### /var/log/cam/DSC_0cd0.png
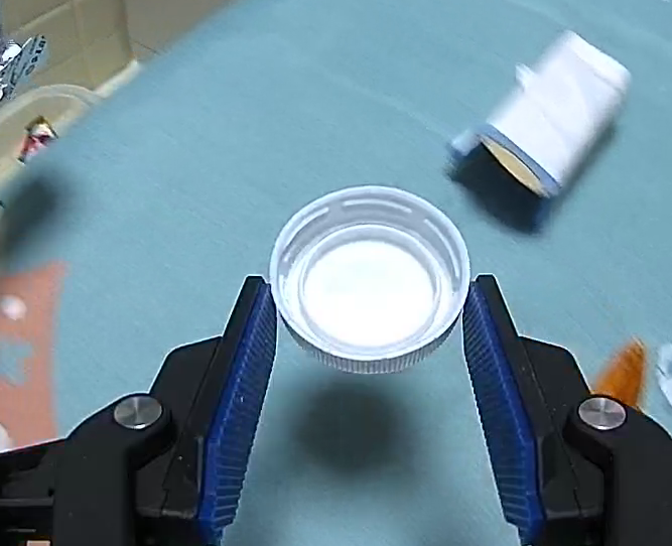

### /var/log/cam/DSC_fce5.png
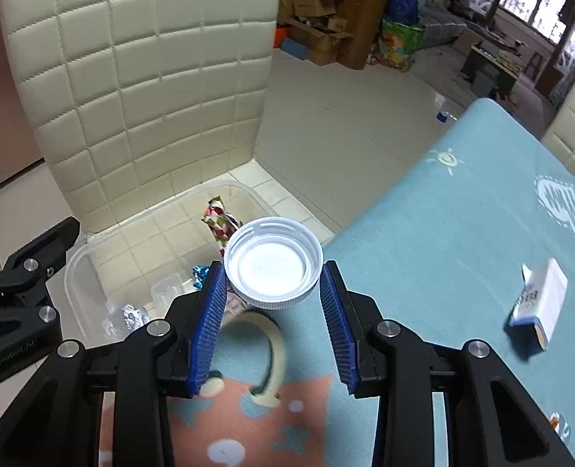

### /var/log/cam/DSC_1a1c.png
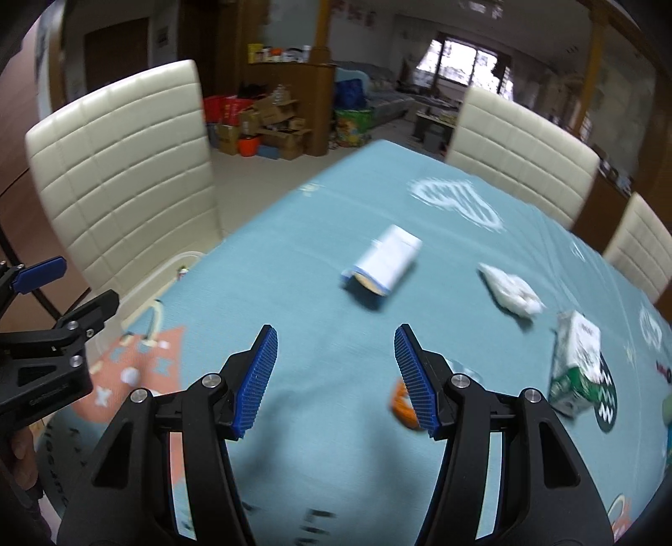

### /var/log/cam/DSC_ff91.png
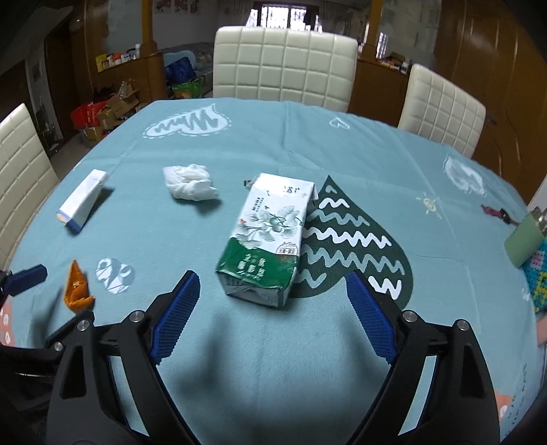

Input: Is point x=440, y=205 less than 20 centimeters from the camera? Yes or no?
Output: no
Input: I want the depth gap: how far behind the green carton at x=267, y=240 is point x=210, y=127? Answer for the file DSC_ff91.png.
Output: Approximately 18.1 centimeters.
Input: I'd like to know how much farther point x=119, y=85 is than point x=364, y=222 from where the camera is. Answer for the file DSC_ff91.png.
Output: About 123.5 centimeters further away.
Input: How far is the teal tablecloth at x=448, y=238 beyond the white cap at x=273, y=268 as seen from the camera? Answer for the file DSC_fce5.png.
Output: by 8.9 centimeters
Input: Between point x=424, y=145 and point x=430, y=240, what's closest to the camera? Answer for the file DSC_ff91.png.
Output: It looks like point x=430, y=240 is nearer.
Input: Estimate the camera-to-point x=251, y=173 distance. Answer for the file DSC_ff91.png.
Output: That's 24.7 centimeters.
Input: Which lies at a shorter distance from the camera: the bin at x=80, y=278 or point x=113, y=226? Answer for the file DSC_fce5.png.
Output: The bin at x=80, y=278 is the nearer one.
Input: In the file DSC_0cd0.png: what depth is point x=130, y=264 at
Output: Point x=130, y=264 sits about 20.0 centimeters away.
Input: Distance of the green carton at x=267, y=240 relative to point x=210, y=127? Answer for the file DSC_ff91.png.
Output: About 27.0 centimeters apart.
